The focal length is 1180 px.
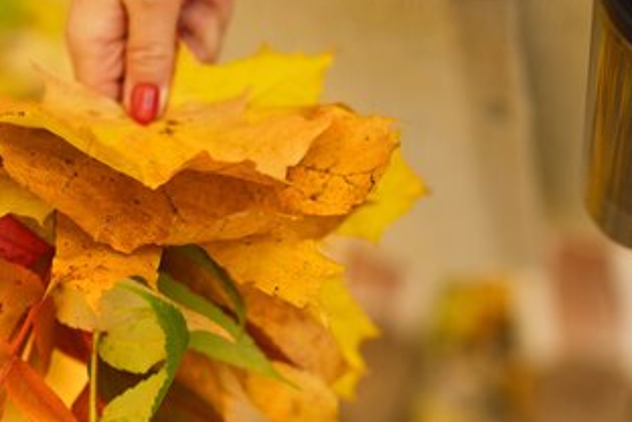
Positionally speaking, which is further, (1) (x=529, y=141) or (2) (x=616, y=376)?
(2) (x=616, y=376)

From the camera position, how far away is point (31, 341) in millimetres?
674

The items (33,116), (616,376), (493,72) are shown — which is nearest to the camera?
(33,116)

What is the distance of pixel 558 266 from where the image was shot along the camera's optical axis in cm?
164

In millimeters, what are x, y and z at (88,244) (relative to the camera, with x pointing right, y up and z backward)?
(-125, -18, -660)

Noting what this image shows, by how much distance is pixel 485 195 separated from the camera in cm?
129

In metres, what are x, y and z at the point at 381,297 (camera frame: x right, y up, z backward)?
(0.09, -0.12, -1.67)

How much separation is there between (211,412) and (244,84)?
209mm

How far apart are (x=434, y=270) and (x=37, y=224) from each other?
0.94 meters

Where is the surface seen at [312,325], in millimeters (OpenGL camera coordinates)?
(-2, -70, -722)

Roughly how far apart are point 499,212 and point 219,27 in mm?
574

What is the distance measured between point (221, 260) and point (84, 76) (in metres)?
0.19

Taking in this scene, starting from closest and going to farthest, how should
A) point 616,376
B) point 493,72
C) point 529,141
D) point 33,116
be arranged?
point 33,116, point 493,72, point 529,141, point 616,376

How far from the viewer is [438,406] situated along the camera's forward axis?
1.68 m

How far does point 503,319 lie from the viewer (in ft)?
5.71

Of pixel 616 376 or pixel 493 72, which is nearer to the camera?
pixel 493 72

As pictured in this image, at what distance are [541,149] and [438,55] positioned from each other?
295 mm

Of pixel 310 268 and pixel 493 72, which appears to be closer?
pixel 310 268

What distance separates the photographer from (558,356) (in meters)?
1.60

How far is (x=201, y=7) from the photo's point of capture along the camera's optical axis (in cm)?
82

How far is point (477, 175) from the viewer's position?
125 centimetres

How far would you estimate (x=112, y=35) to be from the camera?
78cm

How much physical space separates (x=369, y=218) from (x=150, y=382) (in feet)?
0.65
